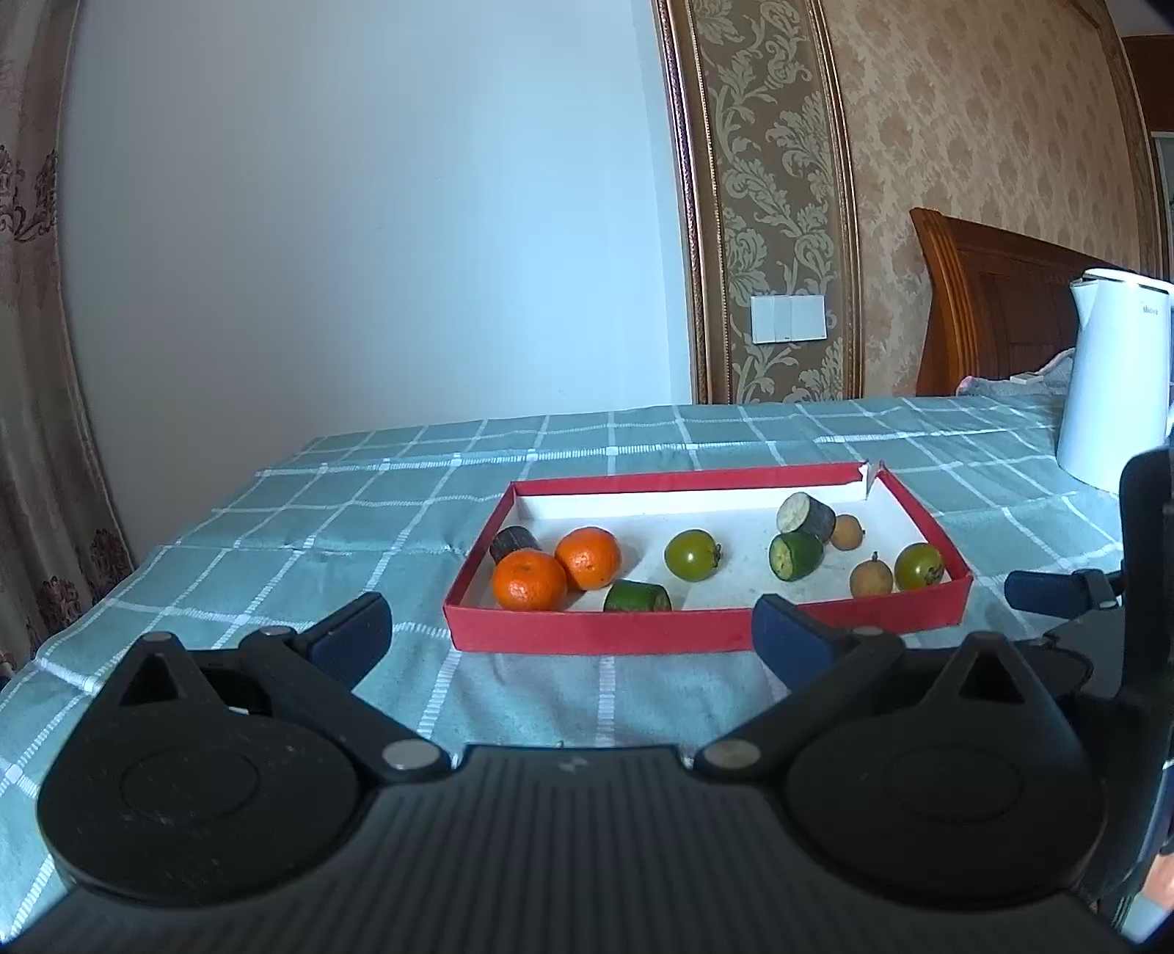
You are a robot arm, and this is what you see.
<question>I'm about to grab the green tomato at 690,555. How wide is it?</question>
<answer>Best guess: 3.4 cm.</answer>
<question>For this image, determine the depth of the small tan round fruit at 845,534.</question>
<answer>I'd estimate 35.0 cm.</answer>
